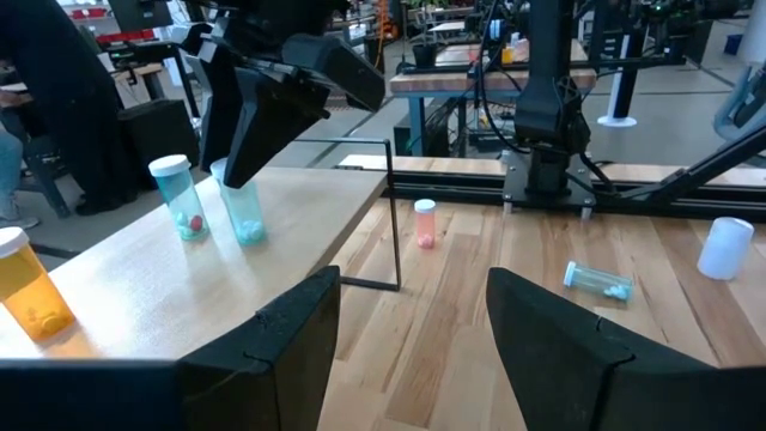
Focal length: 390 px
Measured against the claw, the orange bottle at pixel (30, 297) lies left.
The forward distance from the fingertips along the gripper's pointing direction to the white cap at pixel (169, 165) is 6.9 in.
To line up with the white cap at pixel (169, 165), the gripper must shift left.
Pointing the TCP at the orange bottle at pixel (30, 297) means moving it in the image down.
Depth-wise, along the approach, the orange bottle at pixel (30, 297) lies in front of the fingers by 3.4 in.
